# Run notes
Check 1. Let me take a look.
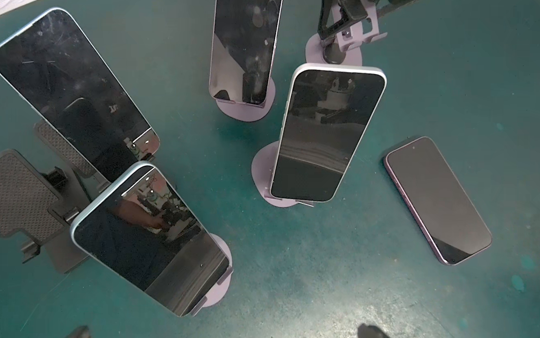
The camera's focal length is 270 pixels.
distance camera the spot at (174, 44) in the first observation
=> 40.7 cm
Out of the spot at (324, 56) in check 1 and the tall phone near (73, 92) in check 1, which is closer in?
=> The tall phone near (73, 92) in check 1
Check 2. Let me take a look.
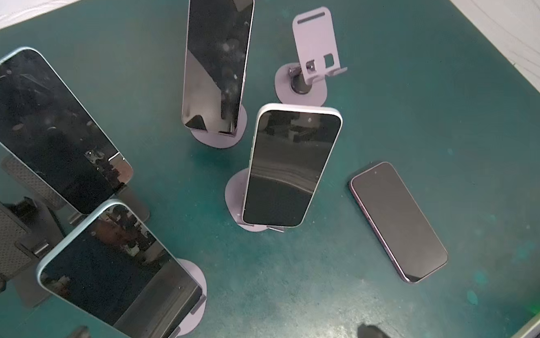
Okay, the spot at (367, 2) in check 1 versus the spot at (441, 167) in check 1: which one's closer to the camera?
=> The spot at (367, 2) in check 1
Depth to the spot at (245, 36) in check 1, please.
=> 31.3 cm
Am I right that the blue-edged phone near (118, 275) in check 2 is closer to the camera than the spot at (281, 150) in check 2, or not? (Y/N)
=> Y
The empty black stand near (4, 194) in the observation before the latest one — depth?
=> 21.6 cm
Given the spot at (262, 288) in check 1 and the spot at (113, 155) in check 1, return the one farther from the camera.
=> The spot at (262, 288) in check 1
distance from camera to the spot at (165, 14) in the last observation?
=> 45.3 cm
